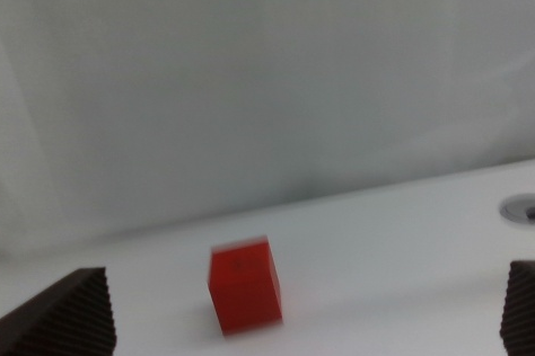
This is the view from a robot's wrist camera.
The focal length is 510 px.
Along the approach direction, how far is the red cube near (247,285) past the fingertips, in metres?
0.24 m

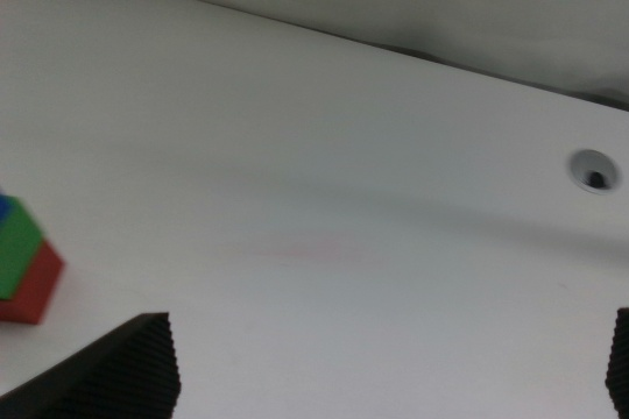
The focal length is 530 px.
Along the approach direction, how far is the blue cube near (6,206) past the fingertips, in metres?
0.20 m

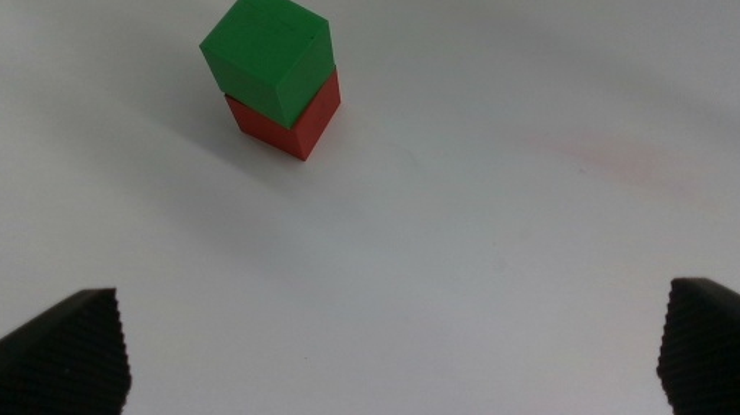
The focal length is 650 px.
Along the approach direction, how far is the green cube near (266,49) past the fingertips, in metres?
0.24 m

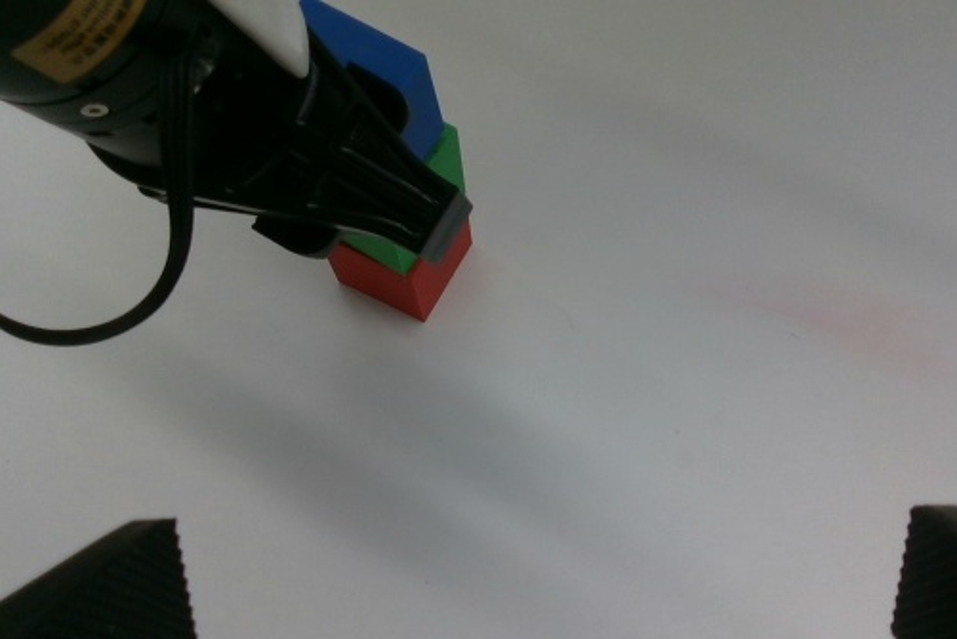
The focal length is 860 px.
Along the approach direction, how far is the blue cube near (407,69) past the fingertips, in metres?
0.21 m

